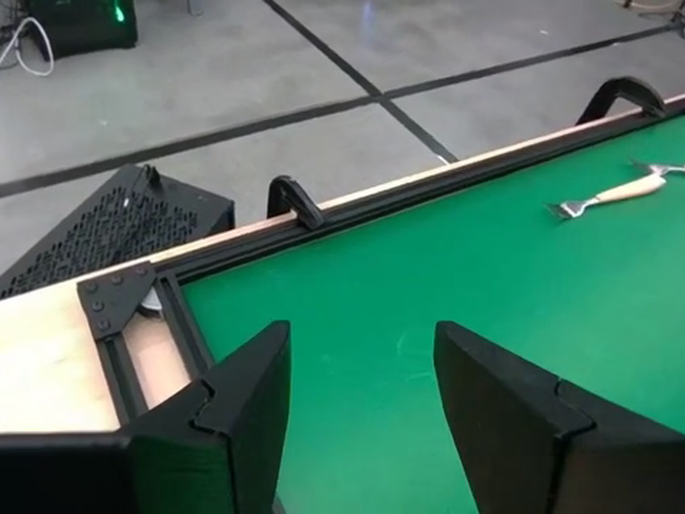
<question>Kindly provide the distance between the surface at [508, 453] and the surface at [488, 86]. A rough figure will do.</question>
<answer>About 275cm.</answer>
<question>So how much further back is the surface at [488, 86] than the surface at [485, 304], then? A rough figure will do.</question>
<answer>About 209cm.</answer>
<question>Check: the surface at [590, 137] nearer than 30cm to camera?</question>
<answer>No.</answer>
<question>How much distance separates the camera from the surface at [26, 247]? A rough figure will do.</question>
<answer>About 145cm.</answer>
